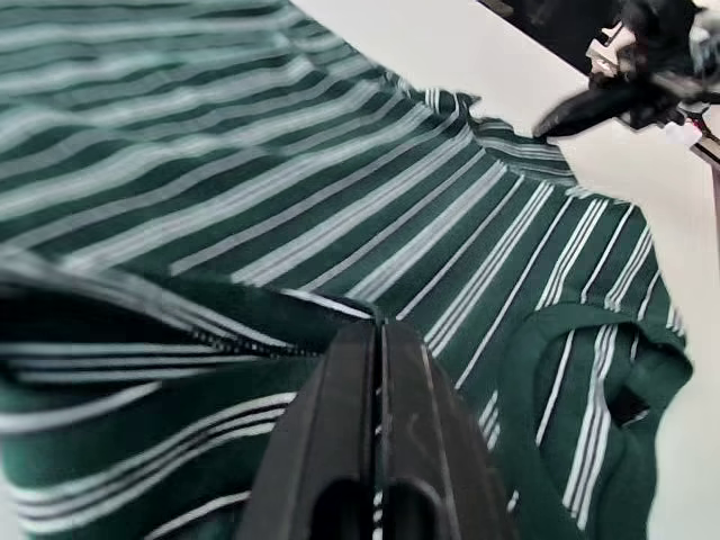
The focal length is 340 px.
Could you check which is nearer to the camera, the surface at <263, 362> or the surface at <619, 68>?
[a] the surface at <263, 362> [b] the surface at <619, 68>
a

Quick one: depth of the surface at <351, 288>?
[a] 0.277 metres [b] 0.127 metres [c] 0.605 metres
b

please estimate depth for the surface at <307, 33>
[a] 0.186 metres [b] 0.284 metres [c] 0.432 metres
b

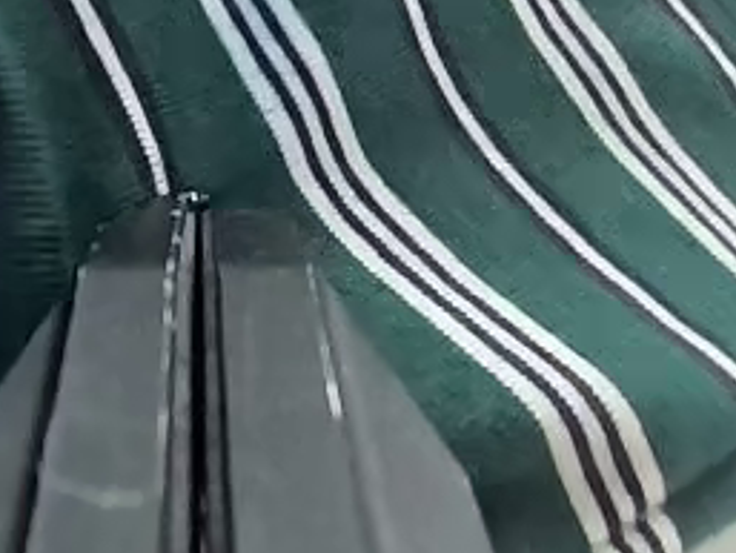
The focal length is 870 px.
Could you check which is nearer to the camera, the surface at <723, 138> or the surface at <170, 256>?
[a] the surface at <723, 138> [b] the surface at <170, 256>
b

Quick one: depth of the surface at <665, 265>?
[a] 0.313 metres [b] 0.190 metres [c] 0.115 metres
c

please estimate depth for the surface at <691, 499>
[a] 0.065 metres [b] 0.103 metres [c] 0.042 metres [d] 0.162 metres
b

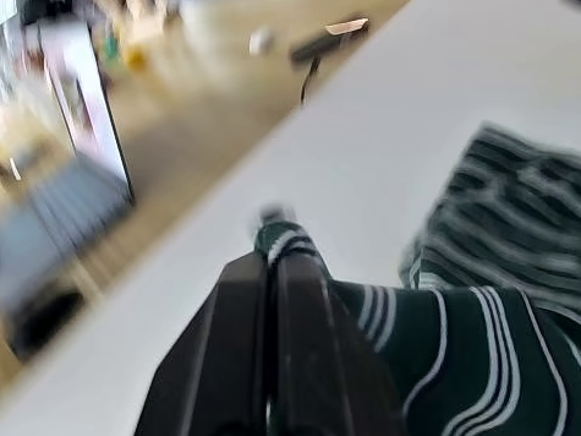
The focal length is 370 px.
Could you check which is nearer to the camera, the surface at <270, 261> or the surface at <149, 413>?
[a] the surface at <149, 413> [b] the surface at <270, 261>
a

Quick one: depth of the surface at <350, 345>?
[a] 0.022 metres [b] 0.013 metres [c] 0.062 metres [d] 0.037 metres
c

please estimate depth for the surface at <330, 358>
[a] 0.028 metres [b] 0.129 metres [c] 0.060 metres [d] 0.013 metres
c

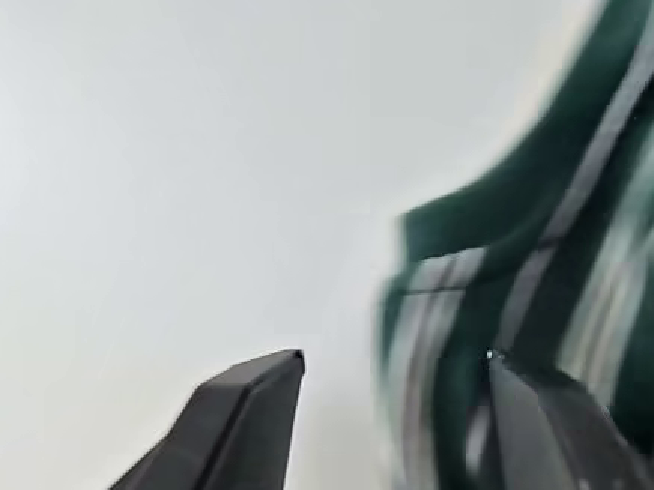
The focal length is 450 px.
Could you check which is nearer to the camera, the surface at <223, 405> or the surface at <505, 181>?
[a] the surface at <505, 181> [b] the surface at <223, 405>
b

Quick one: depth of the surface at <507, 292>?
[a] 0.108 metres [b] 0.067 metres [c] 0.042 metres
a

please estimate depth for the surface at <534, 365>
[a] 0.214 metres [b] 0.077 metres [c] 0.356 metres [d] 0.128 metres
b

